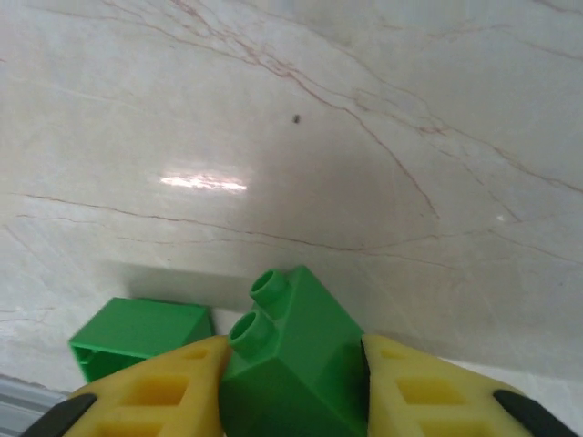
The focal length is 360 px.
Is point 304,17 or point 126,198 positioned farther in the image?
point 126,198

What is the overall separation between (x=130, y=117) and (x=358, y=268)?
0.220 feet

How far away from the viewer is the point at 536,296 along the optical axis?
8.3 cm

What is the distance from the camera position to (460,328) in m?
0.091

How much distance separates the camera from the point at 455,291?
0.087m

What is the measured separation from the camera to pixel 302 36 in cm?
6.9

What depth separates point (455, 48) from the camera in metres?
0.064

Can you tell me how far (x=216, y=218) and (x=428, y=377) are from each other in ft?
0.199

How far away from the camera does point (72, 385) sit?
0.150m

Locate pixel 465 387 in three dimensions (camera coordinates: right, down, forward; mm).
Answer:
(33, 32, 67)

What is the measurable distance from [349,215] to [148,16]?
6.1cm

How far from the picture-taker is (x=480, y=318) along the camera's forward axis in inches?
3.50

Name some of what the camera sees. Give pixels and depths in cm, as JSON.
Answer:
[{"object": "green sloped lego", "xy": [305, 319], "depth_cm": 8.3}]

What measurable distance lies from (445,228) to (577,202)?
0.98 inches

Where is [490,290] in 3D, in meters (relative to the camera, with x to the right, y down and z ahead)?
(0.049, 0.017, 0.085)

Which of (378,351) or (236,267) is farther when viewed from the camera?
(236,267)

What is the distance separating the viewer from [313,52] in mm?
70
